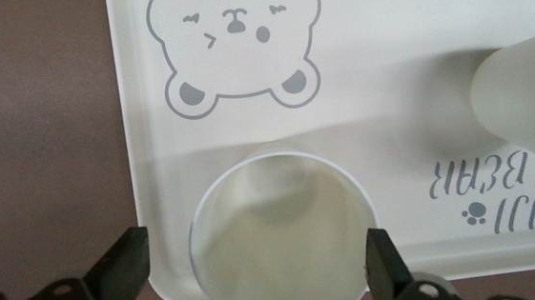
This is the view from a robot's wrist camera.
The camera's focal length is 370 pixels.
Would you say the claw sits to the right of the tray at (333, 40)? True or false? false
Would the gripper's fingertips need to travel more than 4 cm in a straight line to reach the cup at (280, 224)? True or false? true
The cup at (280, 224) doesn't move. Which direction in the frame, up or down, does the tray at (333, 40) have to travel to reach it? down
